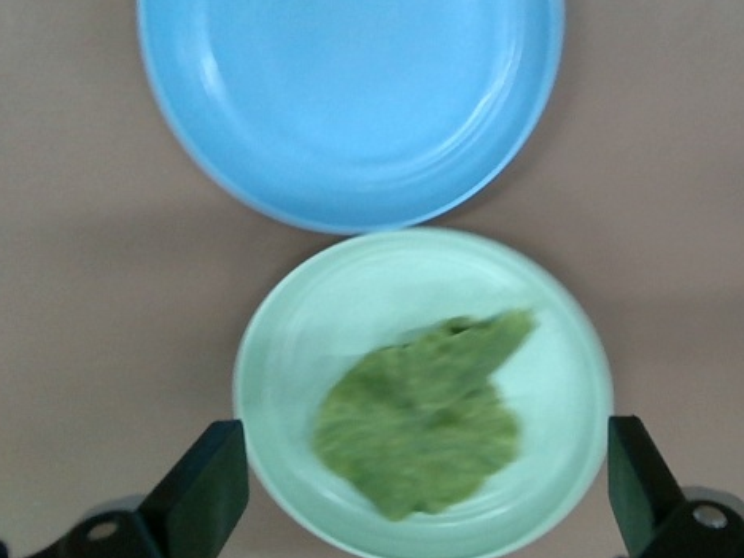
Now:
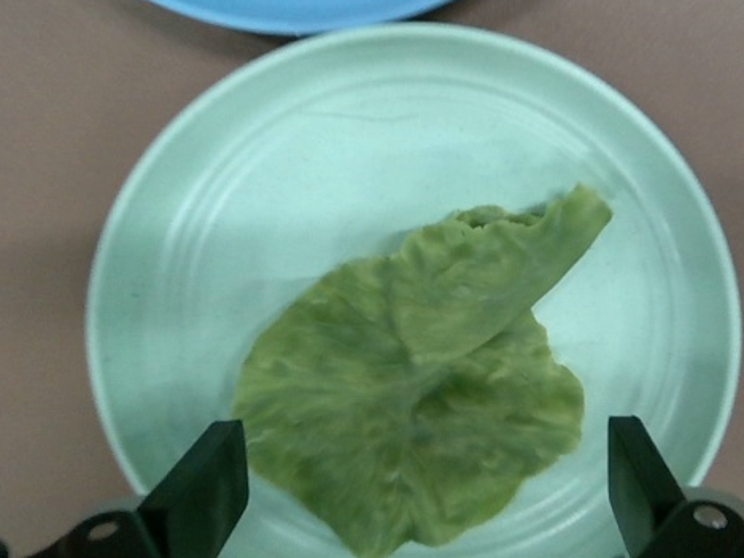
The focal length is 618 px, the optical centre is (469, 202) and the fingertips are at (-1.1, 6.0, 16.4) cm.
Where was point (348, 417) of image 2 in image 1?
[380, 437]
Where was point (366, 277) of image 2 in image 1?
[391, 358]
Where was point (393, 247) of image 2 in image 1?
[407, 339]
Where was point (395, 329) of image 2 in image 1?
[407, 389]
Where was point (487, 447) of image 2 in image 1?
[463, 457]
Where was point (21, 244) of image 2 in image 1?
[186, 336]
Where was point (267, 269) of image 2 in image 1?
[334, 349]
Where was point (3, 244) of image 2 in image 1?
[176, 336]
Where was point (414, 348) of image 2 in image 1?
[419, 401]
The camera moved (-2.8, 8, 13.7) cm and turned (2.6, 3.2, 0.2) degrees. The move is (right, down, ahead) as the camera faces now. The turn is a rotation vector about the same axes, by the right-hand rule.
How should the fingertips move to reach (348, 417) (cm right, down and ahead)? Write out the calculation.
Same point in image 1: (380, 437)
Lens distortion: small
With the camera's turn undone = (380, 437) rotated by (-2.6, -3.2, -0.2) degrees = (343, 473)
Disparity in y = 473 - 417 = 56 px
Pixels from centre = 473 - 202 = 271 px
Depth = (focal length * move down - pixels from centre * move ahead) / disparity = (618 * 8 - 271 * 13.7) / 56 = (4944 - 3712.7) / 56 = 1231.3 / 56 = 22.0 cm
Right of the camera = (x - centre x) * depth / focal length = (348 - 469) * 22.0 / 618 = -4.3 cm
Down from the camera = (y - centre y) * depth / focal length = (417 - 202) * 22.0 / 618 = 7.7 cm
From the fingertips = (right, down, depth) - fingertips = (-4.3, 7.7, 22.0) - (-1.1, 6.0, 16.4) = (-3.2, 1.7, 5.6) cm
Between the fingers? no
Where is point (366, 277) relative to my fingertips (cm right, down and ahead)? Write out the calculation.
Same point in image 1: (391, 358)
Lens distortion: small
With the camera's turn undone = (391, 358) rotated by (-2.6, -3.2, -0.2) degrees = (355, 390)
Disparity in y = 390 - 277 = 113 px
Pixels from centre = 390 - 202 = 188 px
Depth = (focal length * move down - pixels from centre * move ahead) / disparity = (618 * 8 - 188 * 13.7) / 113 = (4944 - 2575.6) / 113 = 2368.4 / 113 = 21.0 cm
Right of the camera = (x - centre x) * depth / focal length = (366 - 469) * 21.0 / 618 = -3.5 cm
Down from the camera = (y - centre y) * depth / focal length = (277 - 202) * 21.0 / 618 = 2.5 cm
From the fingertips = (right, down, depth) - fingertips = (-3.5, 2.5, 21.0) - (-1.1, 6.0, 16.4) = (-2.4, -3.5, 4.6) cm
Between the fingers? no
